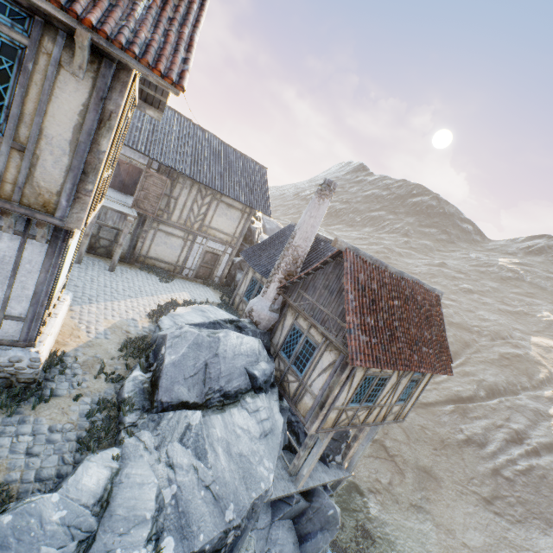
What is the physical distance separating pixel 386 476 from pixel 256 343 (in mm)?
19617

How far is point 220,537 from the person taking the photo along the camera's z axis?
519 cm

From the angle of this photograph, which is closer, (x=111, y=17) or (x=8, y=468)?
(x=111, y=17)

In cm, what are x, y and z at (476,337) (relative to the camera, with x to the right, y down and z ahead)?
(3032, 923, 4191)

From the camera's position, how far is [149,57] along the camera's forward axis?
434cm

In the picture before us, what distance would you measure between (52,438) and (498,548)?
92.5 feet

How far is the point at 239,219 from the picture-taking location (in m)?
17.9

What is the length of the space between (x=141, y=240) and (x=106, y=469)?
41.3 feet

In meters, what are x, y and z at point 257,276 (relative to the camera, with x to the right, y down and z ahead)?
(-1.01, -0.02, 15.01)

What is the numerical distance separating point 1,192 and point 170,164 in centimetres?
1082

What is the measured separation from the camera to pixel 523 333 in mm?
46031

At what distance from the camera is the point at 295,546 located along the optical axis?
10.9 meters

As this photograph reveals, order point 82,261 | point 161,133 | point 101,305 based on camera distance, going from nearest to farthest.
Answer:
1. point 101,305
2. point 82,261
3. point 161,133

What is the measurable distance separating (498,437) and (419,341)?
24.6 meters

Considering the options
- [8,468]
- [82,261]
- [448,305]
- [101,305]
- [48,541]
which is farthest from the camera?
[448,305]

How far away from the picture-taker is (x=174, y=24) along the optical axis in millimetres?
4957

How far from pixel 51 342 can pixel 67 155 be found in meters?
4.52

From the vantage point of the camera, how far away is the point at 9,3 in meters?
3.81

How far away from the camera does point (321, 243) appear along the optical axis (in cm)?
1441

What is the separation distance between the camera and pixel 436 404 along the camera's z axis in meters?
29.5

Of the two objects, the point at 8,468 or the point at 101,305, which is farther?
the point at 101,305

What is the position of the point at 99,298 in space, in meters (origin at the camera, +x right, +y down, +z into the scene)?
(-7.02, 0.88, 10.98)

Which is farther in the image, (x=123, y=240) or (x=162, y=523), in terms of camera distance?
(x=123, y=240)
